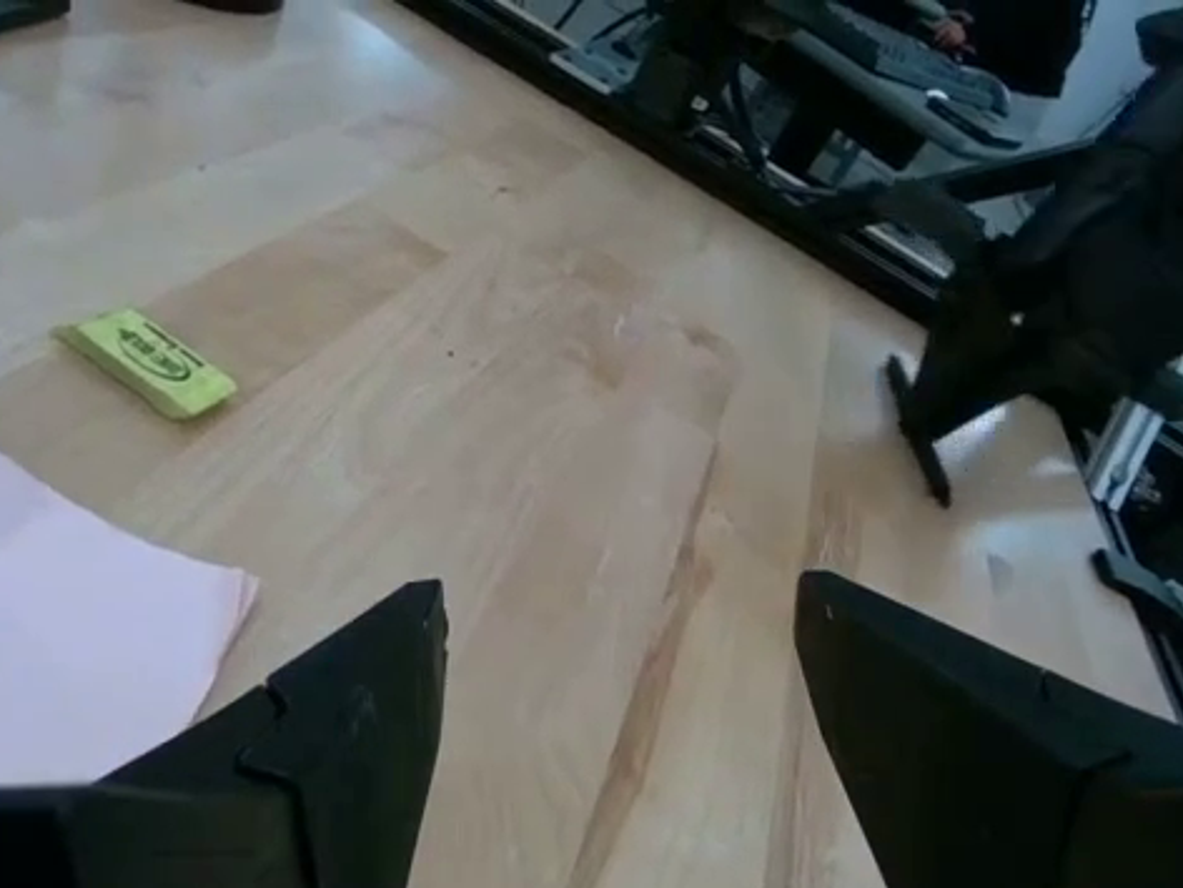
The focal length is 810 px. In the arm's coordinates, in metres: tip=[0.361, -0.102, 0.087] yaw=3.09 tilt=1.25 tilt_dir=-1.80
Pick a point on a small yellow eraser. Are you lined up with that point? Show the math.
Small yellow eraser: at (119, 339)
Going straight down, the gripper lands at: (378, 868)
Offset right in the image ≈ -0.099 m
Offset up in the image ≈ 0.124 m
Image right, in the arm's axes = (cos(yaw), sin(yaw)) = (cos(3.09), sin(3.09)) = (-0.999, 0.052)
Image up, in the arm's axes = (-sin(yaw), cos(yaw)) = (-0.052, -0.999)
Move = offset right × image right + offset up × image up = -0.099 × (-0.999, 0.052) + 0.124 × (-0.052, -0.999) = (0.092, -0.129) m
Goal = tip + move = (0.361, -0.102) + (0.092, -0.129) = (0.453, -0.231) m
Length of the move = √(0.092² + (-0.129)²) = 0.158 m
Lined up (within 0.02 m)? 0.158 ≥ 0.02, so no
